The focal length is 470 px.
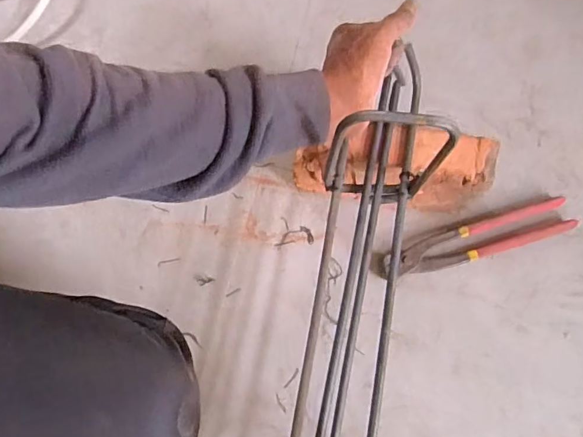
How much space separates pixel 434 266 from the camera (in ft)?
1.69

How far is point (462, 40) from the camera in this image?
24.68 inches

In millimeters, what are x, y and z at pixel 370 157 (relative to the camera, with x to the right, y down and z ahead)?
(72, -56, 440)

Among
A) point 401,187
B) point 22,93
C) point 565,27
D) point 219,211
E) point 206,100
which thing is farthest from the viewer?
point 565,27

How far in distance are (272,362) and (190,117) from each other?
0.28 metres

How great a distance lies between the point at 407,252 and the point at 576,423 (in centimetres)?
23.2

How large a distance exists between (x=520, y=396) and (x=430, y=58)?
1.334ft

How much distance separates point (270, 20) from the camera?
625 millimetres

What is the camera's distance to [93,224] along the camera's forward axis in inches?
20.54

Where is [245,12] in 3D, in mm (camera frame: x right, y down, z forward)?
(-61, -268, 624)

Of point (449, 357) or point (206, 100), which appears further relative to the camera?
point (449, 357)

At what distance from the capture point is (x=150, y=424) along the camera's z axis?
28.1 cm

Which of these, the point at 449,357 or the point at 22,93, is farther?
the point at 449,357

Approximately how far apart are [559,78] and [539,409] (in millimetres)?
392

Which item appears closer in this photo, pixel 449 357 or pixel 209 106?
pixel 209 106

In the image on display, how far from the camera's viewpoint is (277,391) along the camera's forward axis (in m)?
0.47

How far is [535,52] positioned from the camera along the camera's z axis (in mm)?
616

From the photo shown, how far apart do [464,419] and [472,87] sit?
0.39 meters

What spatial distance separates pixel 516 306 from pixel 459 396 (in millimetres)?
115

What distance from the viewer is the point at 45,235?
51.4cm

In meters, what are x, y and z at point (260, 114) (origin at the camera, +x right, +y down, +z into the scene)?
(-0.023, -0.075, 0.345)

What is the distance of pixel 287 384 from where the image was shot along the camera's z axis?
472mm

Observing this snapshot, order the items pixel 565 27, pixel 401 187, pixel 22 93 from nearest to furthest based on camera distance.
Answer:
pixel 22 93
pixel 401 187
pixel 565 27
